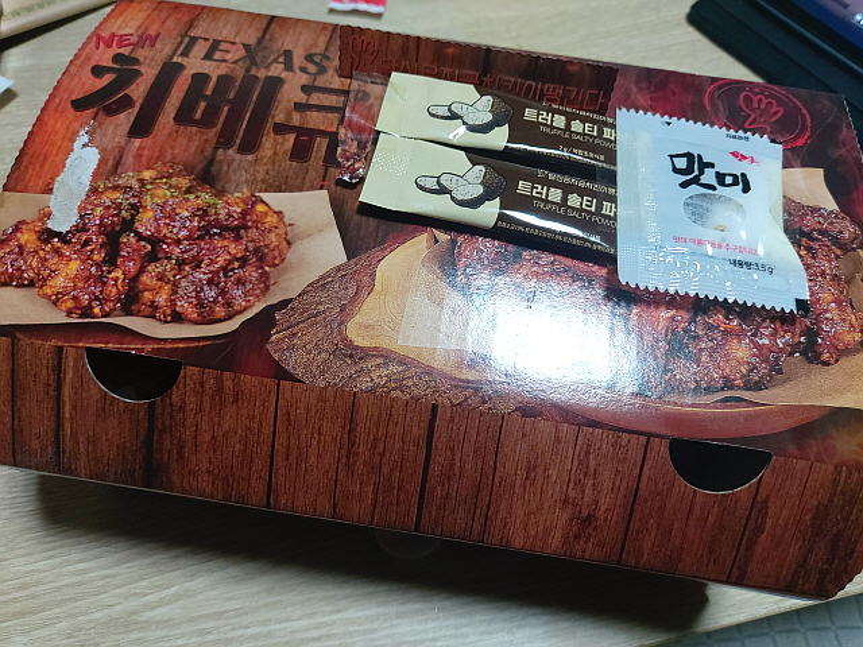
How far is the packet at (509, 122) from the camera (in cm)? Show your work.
Edges: (381, 103), (616, 144)
Real size ≈ 7.5 cm
Size in the image = sqrt((616 - 381)^2 + (144 - 103)^2) = 239 px
Focal length ≈ 620 px
Depth = focal length * real size / size in the image = 620 * 7.5 / 239 = 19.5 cm
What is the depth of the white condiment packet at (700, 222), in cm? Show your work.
Edges: (617, 110), (807, 302)
Real size ≈ 7.8 cm
Size in the image = sqrt((807 - 617)^2 + (302 - 110)^2) = 270 px
Depth = focal length * real size / size in the image = 620 * 7.8 / 270 = 17.9 cm
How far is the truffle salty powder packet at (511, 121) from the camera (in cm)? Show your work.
Edges: (382, 101), (615, 142)
Real size ≈ 7.4 cm
Size in the image = sqrt((615 - 382)^2 + (142 - 101)^2) = 237 px
Depth = focal length * real size / size in the image = 620 * 7.4 / 237 = 19.4 cm
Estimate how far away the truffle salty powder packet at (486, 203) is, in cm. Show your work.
Edges: (369, 167), (615, 220)
Real size ≈ 7.3 cm
Size in the image = sqrt((615 - 369)^2 + (220 - 167)^2) = 252 px
Depth = focal length * real size / size in the image = 620 * 7.3 / 252 = 18.0 cm
